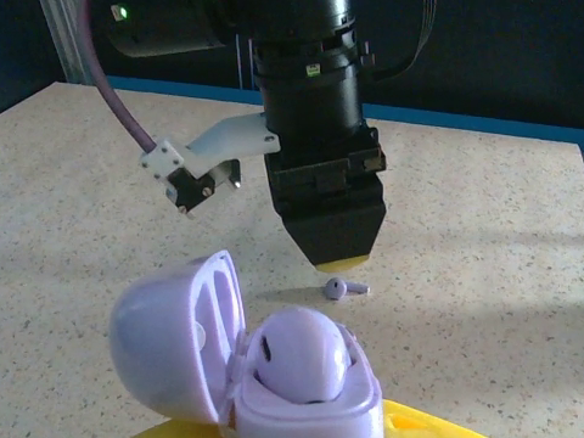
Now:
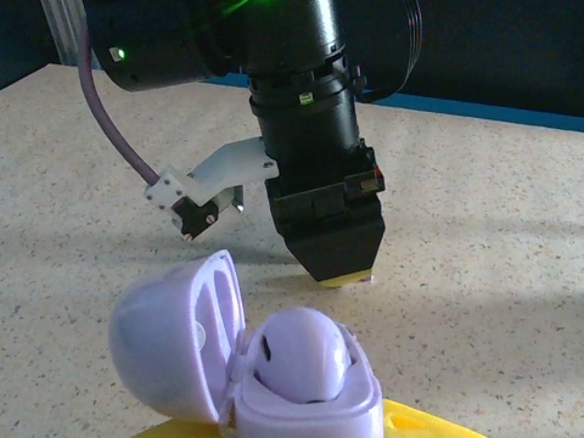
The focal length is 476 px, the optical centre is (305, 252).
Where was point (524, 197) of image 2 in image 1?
[518, 209]
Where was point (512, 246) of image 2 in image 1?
[505, 257]
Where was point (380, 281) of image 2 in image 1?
[376, 293]
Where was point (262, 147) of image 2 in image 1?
moved
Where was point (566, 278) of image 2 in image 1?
[557, 288]
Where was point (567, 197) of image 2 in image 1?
[559, 209]
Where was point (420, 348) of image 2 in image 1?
[414, 358]
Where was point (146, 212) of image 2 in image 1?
[150, 227]
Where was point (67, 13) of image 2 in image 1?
[72, 33]
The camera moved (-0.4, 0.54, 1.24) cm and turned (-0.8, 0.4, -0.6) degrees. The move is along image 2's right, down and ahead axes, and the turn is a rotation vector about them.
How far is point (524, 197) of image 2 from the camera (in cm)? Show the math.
Same point in image 1: (518, 209)
Lens distortion: small
Corrected for the turn = (518, 209) rotated by (0.8, -0.4, 0.6) degrees = (515, 205)
Shift in x = 515 - 524 = -9 px, too small to triangulate
Estimated depth ≈ 42.8 cm
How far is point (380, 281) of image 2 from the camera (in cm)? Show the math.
Same point in image 1: (376, 293)
Lens distortion: small
Corrected for the turn = (376, 293) rotated by (0.8, -0.4, 0.6) degrees = (372, 287)
Shift in x = 372 - 380 = -8 px, too small to triangulate
Estimated depth ≈ 34.8 cm
